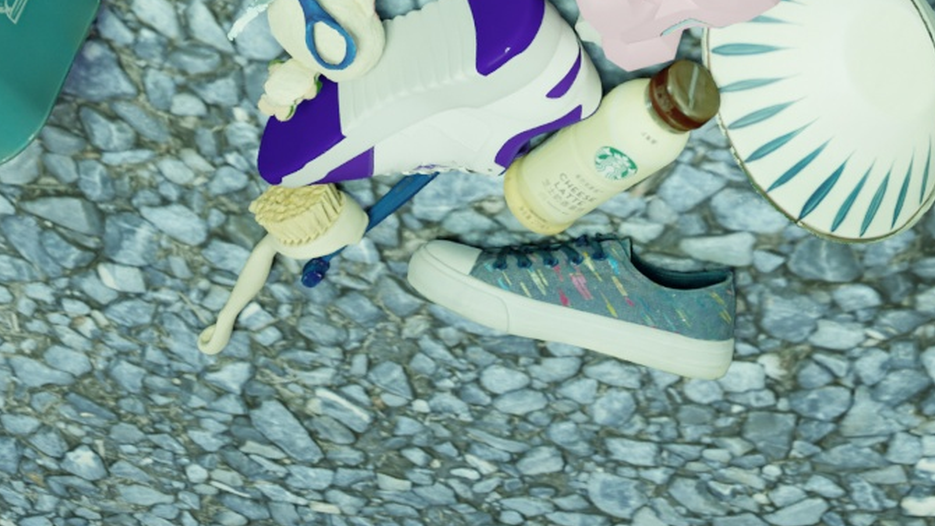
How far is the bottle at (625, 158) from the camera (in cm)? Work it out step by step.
Opposite edges: (511, 213), (712, 78)
Real span across the view ≈ 15.0 cm
Apparent span = √((712 − 511)² + (213 − 78)²) = 242 px
Focal length ≈ 1280 px
Depth = focal length × real span / apparent span = 1280 × 15.0 / 242 = 79.3 cm
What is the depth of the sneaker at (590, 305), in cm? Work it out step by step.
Opposite edges: (413, 254), (735, 330)
Real span across the view ≈ 23.4 cm
Apparent span = √((735 − 413)² + (330 − 254)²) = 331 px
Depth = focal length × real span / apparent span = 1280 × 23.4 / 331 = 90.5 cm
